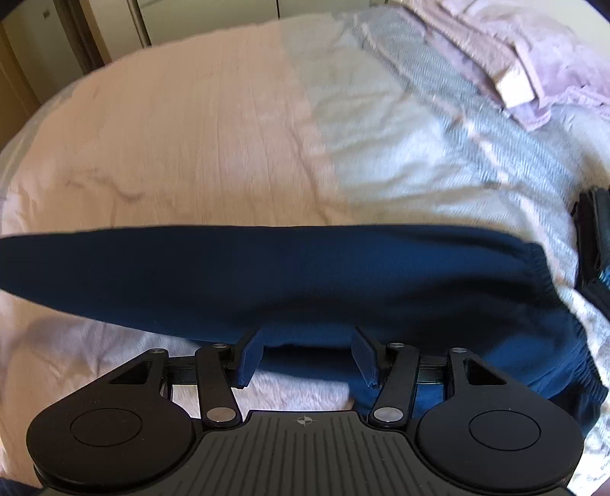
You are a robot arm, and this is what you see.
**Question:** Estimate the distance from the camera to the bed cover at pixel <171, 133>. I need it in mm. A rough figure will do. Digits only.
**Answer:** 457

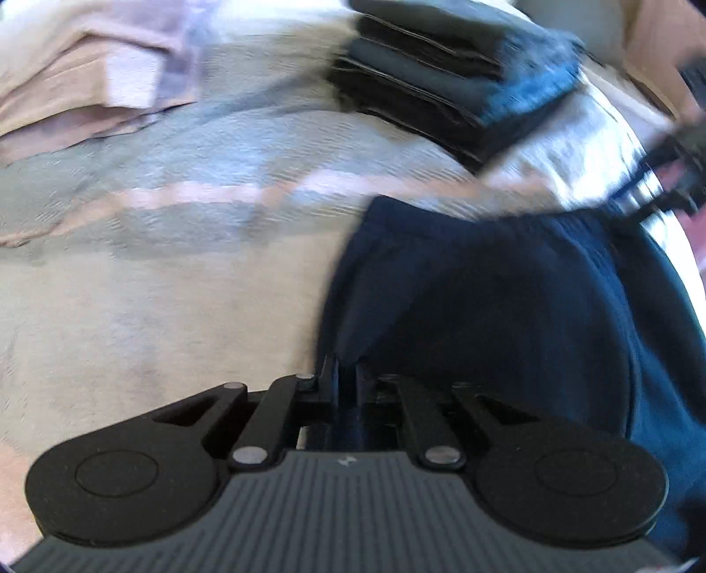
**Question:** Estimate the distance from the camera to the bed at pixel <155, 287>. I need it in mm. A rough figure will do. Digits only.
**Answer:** 204

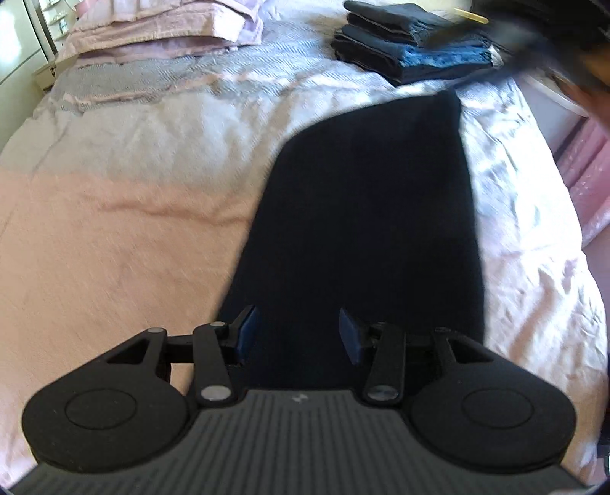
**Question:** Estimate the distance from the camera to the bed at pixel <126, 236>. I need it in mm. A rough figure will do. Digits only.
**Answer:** 308

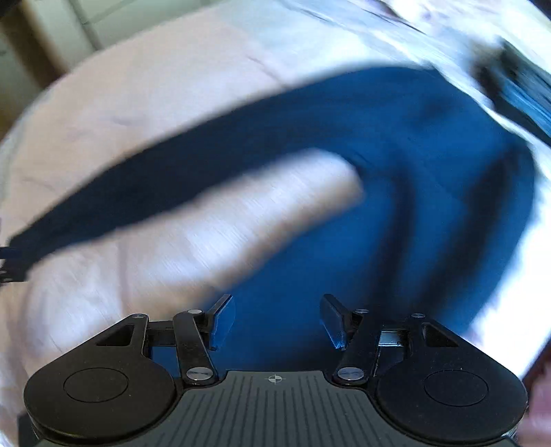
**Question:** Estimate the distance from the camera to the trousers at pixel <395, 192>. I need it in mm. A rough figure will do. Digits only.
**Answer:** 240

